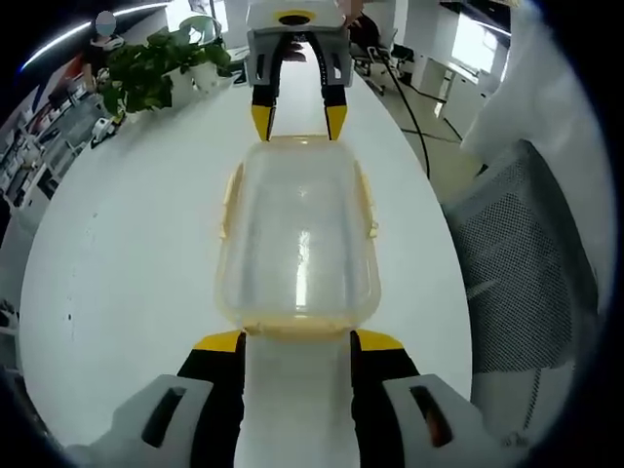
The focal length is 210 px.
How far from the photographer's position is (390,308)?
185 millimetres

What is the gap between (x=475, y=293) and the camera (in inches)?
7.68

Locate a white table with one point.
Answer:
(127, 263)

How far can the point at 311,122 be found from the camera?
34.0 cm

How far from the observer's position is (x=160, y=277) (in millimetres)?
195

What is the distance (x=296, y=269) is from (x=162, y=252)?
17.1 cm

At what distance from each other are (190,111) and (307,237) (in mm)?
475

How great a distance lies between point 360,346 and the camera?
8.6cm

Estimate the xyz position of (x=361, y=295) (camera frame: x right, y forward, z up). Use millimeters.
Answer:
(52, 188, -57)

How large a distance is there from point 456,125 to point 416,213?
8.361 feet

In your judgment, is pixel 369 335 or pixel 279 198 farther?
pixel 279 198

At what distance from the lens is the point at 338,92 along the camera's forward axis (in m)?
0.162

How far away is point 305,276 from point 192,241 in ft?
0.460

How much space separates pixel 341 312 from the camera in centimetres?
18.0

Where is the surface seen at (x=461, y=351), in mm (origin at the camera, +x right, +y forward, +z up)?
(172, 154, -129)

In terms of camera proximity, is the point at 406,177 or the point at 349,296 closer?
the point at 349,296

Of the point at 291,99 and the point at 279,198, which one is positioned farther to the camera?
the point at 291,99

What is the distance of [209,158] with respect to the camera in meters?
0.293
